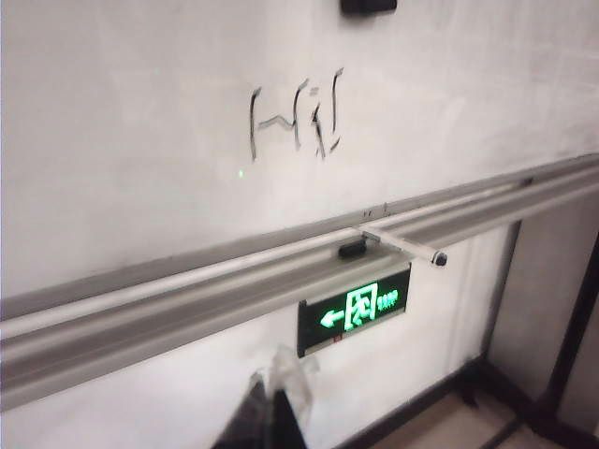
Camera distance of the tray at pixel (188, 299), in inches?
15.8 in or so.
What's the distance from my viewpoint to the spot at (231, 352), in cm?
Roughly 52.2 cm from the viewpoint.
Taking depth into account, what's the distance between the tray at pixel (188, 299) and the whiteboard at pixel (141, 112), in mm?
It comes to 174 mm.
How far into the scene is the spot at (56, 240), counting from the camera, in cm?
Looks like 32.9 cm.
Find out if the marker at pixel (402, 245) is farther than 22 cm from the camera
Yes.
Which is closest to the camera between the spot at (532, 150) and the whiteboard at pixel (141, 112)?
The whiteboard at pixel (141, 112) is nearer the lens.
